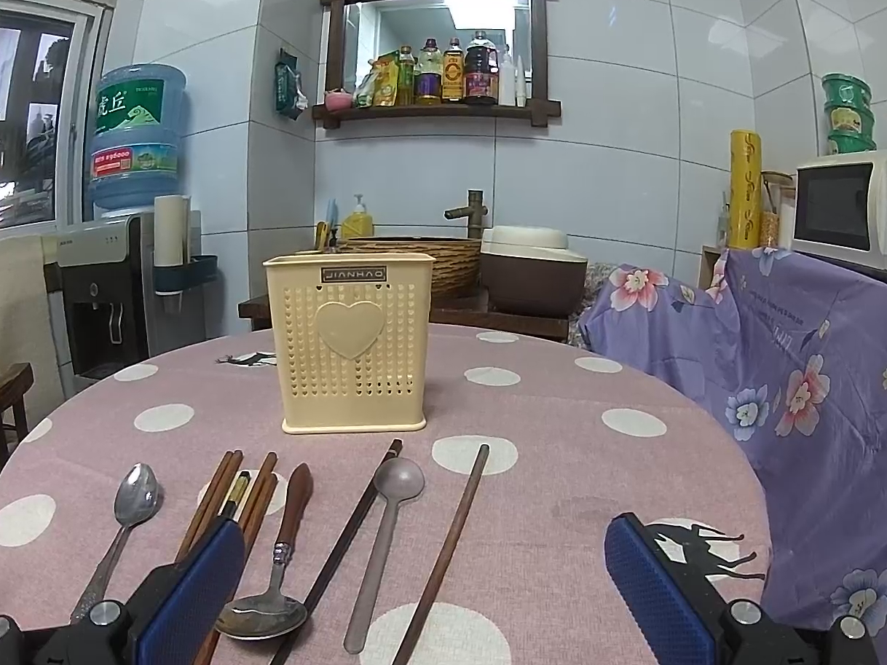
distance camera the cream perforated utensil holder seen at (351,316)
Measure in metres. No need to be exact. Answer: Estimated at 0.36 m.
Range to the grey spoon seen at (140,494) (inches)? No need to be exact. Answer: The camera is 10 in from the grey spoon seen at (140,494).
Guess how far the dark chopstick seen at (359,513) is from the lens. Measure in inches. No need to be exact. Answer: Somewhere near 11 in.
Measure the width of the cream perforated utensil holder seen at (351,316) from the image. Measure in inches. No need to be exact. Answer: Best guess: 5 in.
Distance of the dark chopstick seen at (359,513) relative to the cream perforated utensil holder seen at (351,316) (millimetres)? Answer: Roughly 160 mm.
